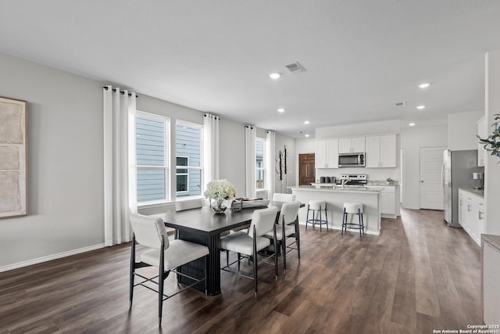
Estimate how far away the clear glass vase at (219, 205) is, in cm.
302.1
